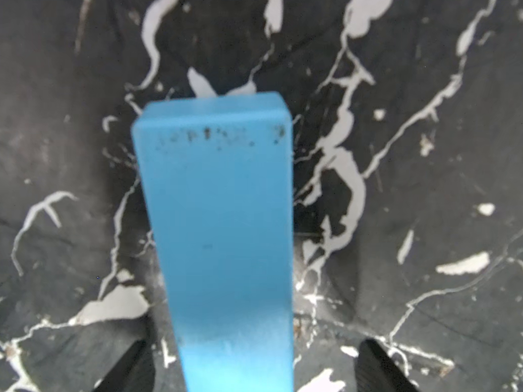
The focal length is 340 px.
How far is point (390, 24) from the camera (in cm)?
6.6
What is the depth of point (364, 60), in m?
0.069
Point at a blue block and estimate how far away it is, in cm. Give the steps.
Location: (218, 239)
Edges: (161, 273), (292, 247)
Span in the image = √((292 - 161)² + (273 - 247)²) = 134 px
True span ≈ 2.7 cm
Distance from the camera = focal length × true span / span in the image = 340 × 2.7 / 134 = 6.9 cm
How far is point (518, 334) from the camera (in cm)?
10.8
